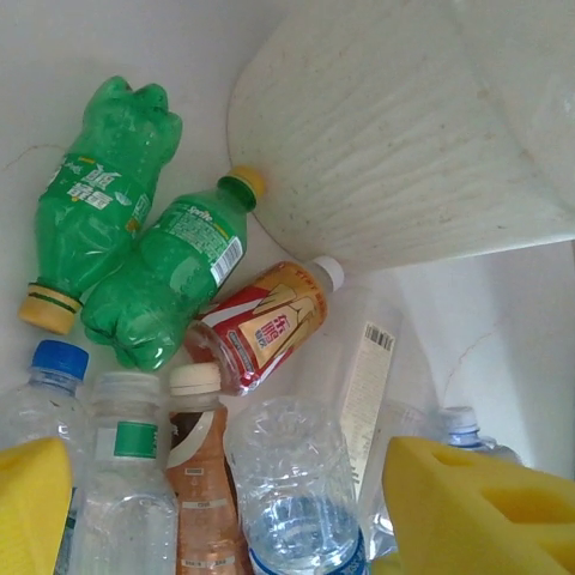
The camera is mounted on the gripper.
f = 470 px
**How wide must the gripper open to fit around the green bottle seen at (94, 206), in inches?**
Maybe 2.2 in.

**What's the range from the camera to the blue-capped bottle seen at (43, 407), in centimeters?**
The depth is 24.9 cm.

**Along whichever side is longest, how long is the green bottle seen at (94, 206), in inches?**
It comes to about 6.3 in.

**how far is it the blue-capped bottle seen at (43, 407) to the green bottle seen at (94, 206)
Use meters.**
Around 0.112 m, point to point.

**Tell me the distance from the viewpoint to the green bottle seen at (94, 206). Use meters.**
Around 0.260 m.

